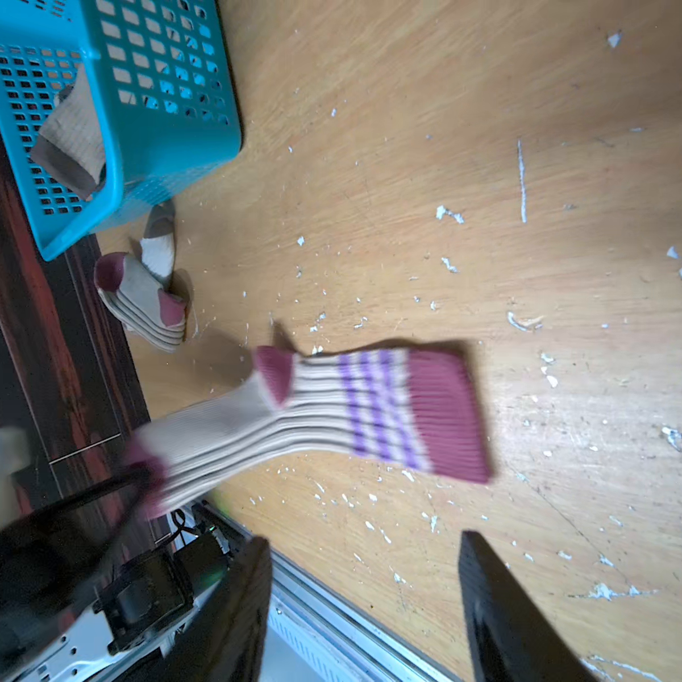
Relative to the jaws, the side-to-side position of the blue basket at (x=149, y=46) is 0.12 m left.
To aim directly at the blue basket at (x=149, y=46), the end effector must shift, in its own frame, up.
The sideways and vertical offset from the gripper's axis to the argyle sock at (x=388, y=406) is 0.02 m right and 0.06 m down.
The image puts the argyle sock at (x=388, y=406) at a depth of 0.25 m.
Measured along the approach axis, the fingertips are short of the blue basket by 0.21 m.
